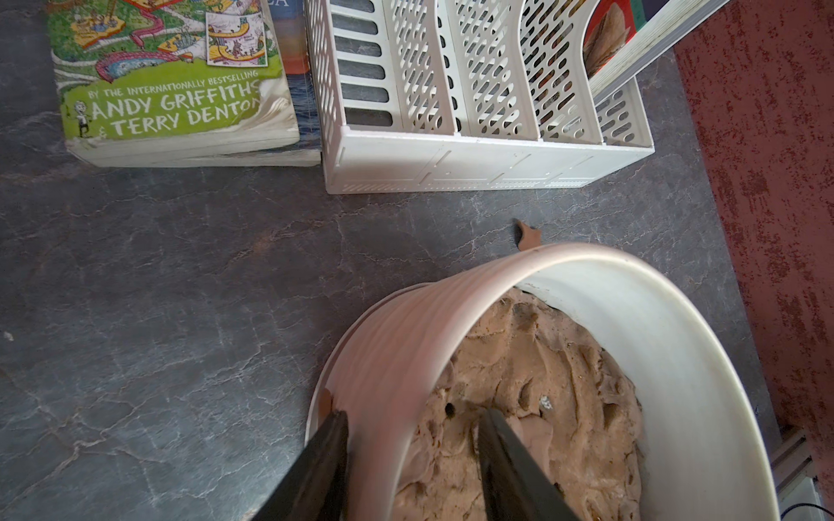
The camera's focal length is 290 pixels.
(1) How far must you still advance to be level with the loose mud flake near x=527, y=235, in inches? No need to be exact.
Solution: 10 inches
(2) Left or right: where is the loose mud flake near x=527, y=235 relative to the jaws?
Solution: right
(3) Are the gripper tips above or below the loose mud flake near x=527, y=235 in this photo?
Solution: below
